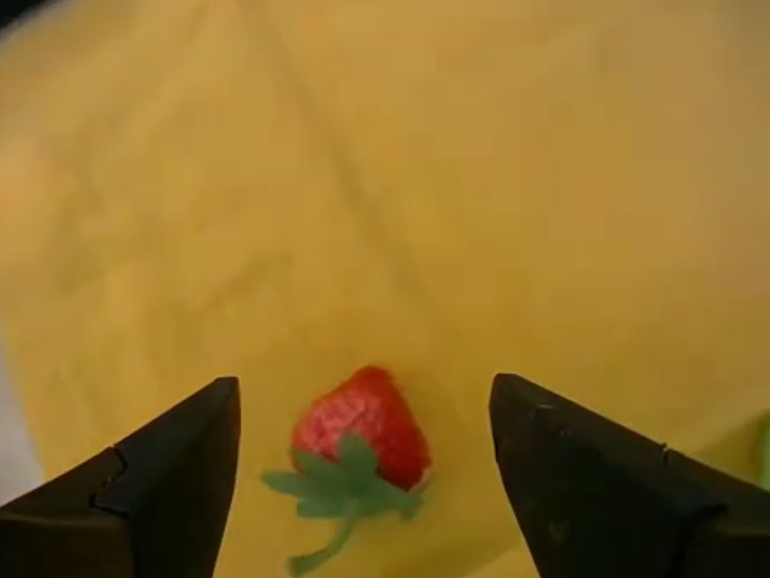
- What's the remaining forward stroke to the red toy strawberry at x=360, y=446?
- 2.2 cm.
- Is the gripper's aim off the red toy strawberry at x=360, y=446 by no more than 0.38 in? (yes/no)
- no
